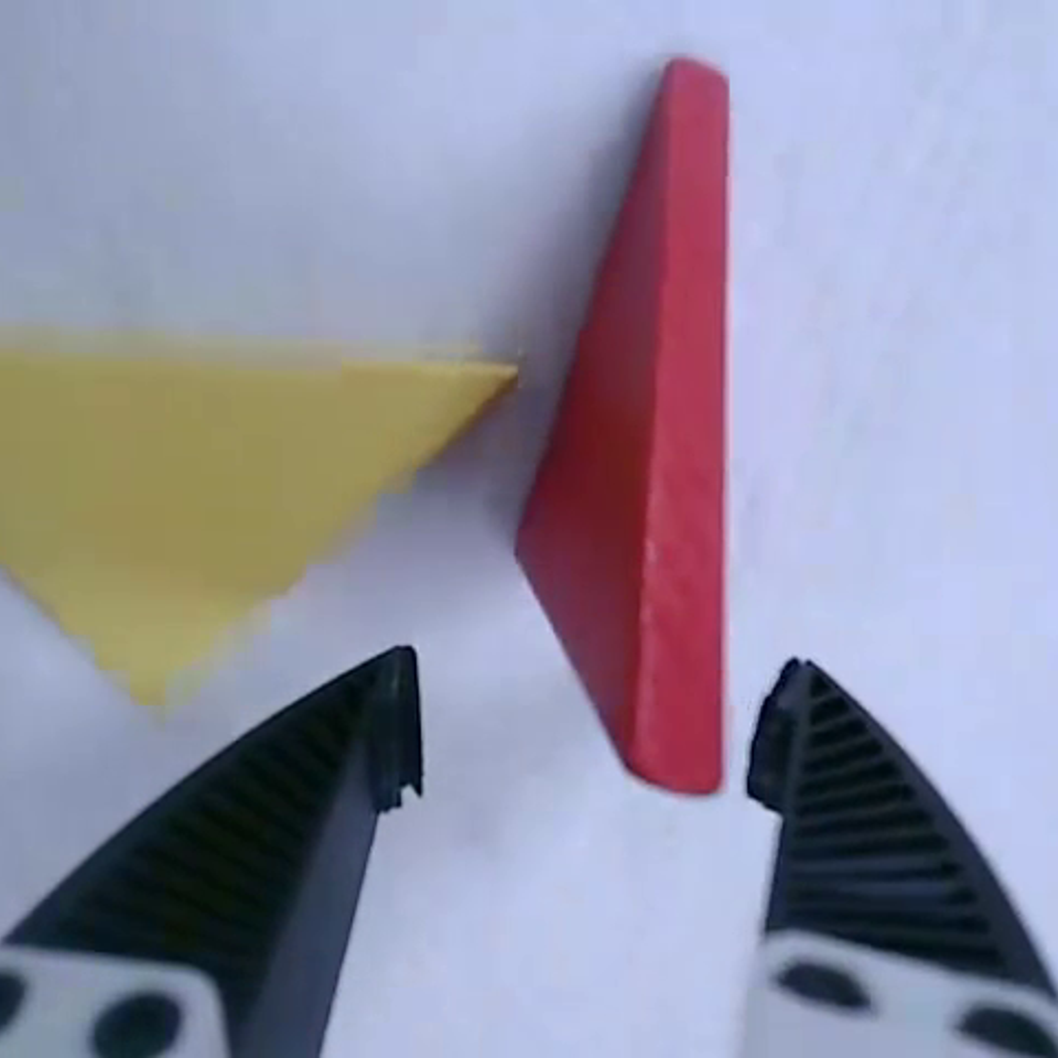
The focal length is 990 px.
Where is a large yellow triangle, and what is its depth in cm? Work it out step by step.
Pixel: (155, 483)
Edges: (117, 673), (144, 337)
Span in the image = √((144 - 117)² + (673 - 337)²) = 337 px
True span ≈ 4.8 cm
Depth = focal length × true span / span in the image = 990 × 4.8 / 337 = 14.1 cm
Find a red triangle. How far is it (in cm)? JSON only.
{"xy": [660, 439], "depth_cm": 9.9}
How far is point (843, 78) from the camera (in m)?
0.132
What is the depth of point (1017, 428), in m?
0.144
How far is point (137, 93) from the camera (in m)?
0.128
